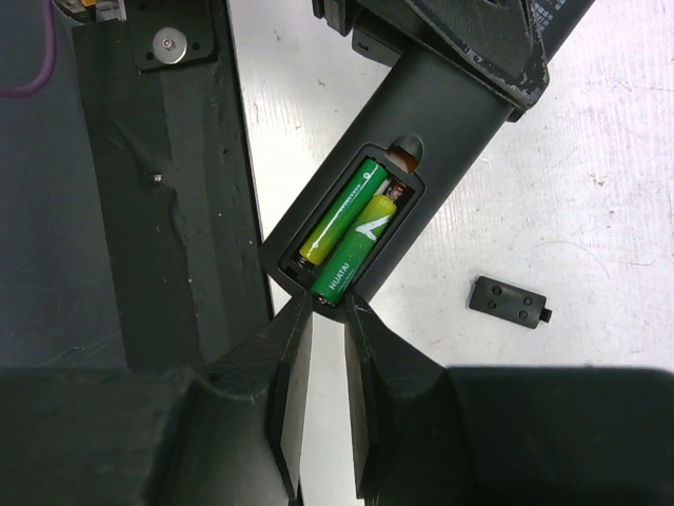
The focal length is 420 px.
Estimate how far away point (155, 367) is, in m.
0.356
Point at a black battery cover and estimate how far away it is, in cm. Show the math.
Pixel: (511, 302)
Opposite edges: (472, 290), (550, 316)
Size in the image = √((550 - 472)² + (316 - 290)²) = 82 px
Physical size ≈ 6.1 cm
Distance = focal length × physical size / size in the image = 420 × 6.1 / 82 = 31.2 cm
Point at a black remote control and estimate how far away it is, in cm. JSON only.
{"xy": [442, 105], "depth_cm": 15.0}
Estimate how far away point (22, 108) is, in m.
0.357
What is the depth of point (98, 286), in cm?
35.8
